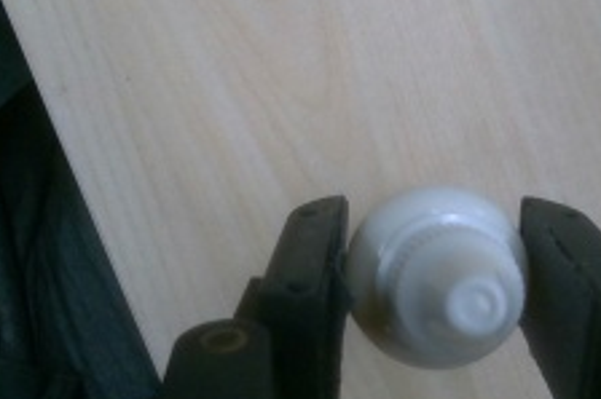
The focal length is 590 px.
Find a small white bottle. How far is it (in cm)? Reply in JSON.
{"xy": [435, 255], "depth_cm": 8.1}
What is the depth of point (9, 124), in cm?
21.4
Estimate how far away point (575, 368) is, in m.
0.076
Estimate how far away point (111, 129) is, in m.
0.143
